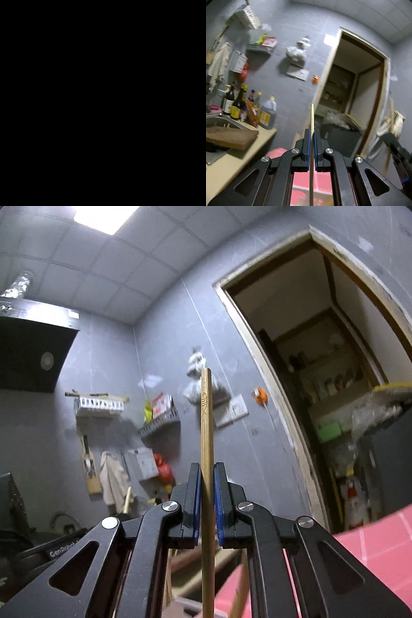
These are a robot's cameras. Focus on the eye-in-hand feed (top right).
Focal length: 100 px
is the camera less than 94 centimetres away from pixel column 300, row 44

Yes

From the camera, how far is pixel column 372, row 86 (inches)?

53.4 inches

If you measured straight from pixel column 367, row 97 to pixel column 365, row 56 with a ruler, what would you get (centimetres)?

76.9 centimetres

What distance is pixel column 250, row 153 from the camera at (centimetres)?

33.3 centimetres

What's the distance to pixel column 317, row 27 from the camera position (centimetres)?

81.3 centimetres

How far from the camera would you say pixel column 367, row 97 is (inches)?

56.6 inches

